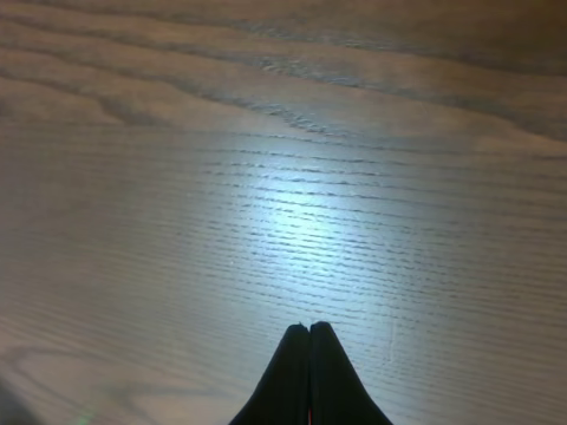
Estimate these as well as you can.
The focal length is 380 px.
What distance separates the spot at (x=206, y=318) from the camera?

Looks like 9.0 inches.

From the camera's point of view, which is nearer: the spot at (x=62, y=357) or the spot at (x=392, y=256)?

The spot at (x=392, y=256) is nearer.

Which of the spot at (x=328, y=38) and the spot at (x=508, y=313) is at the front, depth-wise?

The spot at (x=328, y=38), by the look of it.

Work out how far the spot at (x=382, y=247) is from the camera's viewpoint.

I'd estimate 6.7 inches.

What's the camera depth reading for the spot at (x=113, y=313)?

10.2 inches from the camera.

